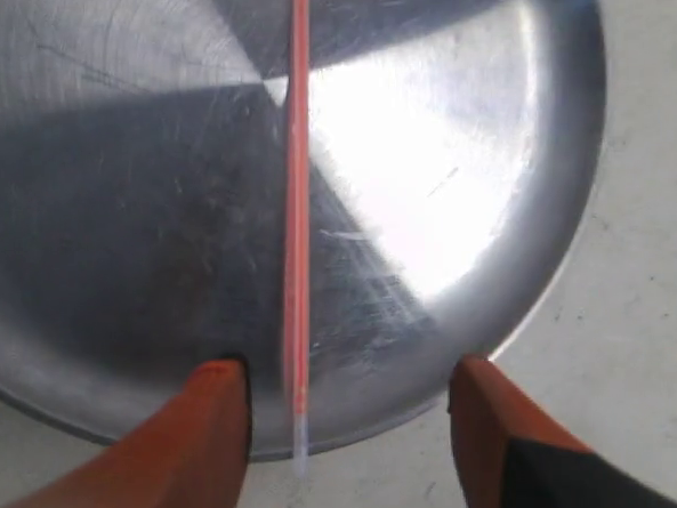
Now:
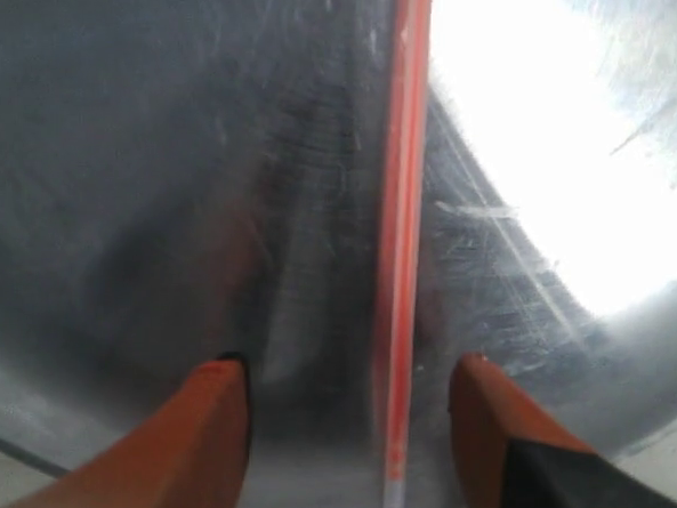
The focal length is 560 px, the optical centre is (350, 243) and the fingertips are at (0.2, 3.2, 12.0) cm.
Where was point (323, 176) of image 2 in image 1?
[245, 215]
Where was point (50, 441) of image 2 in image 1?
[50, 400]
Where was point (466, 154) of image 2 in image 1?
[337, 200]
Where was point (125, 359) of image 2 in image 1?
[108, 341]
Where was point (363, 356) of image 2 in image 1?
[277, 336]
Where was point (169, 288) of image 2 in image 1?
[140, 290]
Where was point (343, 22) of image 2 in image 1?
[256, 121]
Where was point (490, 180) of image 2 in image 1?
[353, 216]
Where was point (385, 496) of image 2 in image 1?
[294, 426]
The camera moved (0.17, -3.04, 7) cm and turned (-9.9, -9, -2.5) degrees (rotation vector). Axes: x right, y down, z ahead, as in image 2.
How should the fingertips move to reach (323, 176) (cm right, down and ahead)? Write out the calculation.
Match in image 1: (245, 215)
Lens distortion: small
Without the rotation = (245, 215) rotated by (9.9, 9, 2.5) degrees = (336, 115)
Parallax in y = 115 - 176 = -61 px
Pixels from centre = 115 - 243 = -128 px
Depth = (focal length * move down - pixels from centre * move ahead) / parallax = (560 * (-3.04) - (-128) * 7) / (-61) = (-1702.4 - (-896)) / (-61) = -806.4 / (-61) = 13.2 cm
Right of the camera = (x - centre x) * depth / focal length = (323 - 350) * 13.2 / 560 = -0.6 cm
Down from the camera = (y - centre y) * depth / focal length = (176 - 243) * 13.2 / 560 = -1.6 cm
From the fingertips = (right, down, depth) - fingertips = (-0.6, -1.6, 13.2) - (0.2, 3.2, 12.0) = (-0.8, -4.8, 1.2) cm
If I closed now, would that point be between the fingertips? no
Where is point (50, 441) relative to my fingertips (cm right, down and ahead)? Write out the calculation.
Match in image 1: (50, 400)
Lens distortion: small
Without the rotation = (50, 400) rotated by (9.9, 9, 2.5) degrees = (158, 282)
Parallax in y = 282 - 441 = -159 px
Pixels from centre = 282 - 243 = 39 px
Depth = (focal length * move down - pixels from centre * move ahead) / parallax = (560 * (-3.04) - 39 * 7) / (-159) = (-1702.4 - 273) / (-159) = -1975.4 / (-159) = 12.4 cm
Right of the camera ≈ -6.5 cm
Down from the camera ≈ 4.3 cm
From the fingertips = (right, down, depth) - fingertips = (-6.5, 4.3, 12.4) - (0.2, 3.2, 12.0) = (-6.7, 1.1, 0.4) cm
If I closed now, would that point be between the fingertips? no
